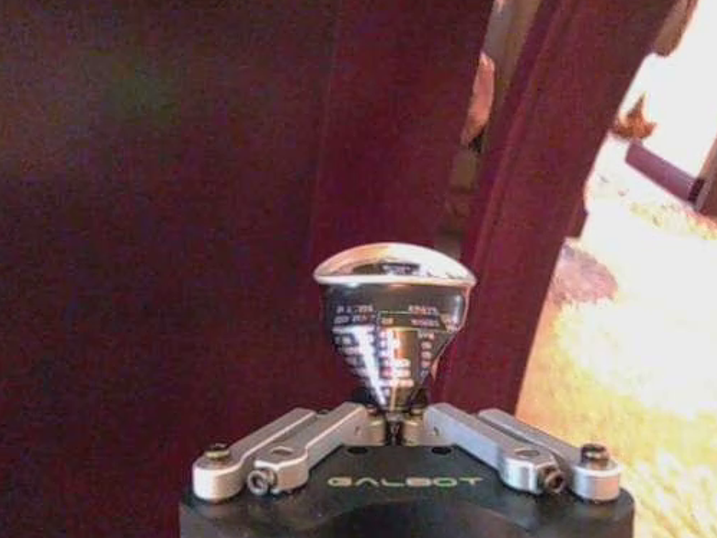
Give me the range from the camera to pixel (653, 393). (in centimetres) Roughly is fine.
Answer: roughly 96 centimetres
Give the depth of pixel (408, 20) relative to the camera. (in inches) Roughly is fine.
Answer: roughly 26 inches
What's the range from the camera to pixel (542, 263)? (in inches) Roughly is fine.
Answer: roughly 17 inches
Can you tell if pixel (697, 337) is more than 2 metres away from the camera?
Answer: nope
